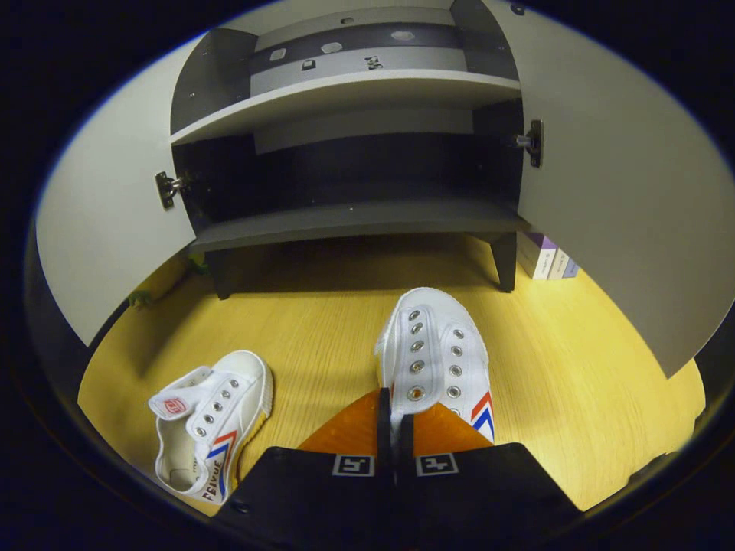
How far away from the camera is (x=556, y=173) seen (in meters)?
0.15

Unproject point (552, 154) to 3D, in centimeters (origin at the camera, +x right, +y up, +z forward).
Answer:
(16.6, 13.1, 15.0)

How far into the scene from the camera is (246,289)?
41.0cm

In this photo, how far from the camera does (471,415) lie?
0.11 metres

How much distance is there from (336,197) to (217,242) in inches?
7.99

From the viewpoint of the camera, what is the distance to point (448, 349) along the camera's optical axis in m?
0.15

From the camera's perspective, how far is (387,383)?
0.14 m

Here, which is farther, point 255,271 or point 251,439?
point 255,271

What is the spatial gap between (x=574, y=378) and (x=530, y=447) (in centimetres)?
11.3

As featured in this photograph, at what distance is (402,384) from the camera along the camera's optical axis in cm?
12.7

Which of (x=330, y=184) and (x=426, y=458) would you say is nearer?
(x=426, y=458)

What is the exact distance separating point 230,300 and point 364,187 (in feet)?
1.10

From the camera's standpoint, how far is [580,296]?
292 mm

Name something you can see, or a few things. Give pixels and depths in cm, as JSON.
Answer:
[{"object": "wooden floor", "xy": [573, 367], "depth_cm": 19.4}, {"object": "shoe cabinet", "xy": [351, 223], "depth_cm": 27.6}]

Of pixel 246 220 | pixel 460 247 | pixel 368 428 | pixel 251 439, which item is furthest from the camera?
pixel 460 247

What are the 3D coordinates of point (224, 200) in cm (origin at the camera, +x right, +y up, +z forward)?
(-27.7, 16.2, 39.1)

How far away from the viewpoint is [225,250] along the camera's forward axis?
0.37 meters

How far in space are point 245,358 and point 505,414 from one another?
0.28 metres
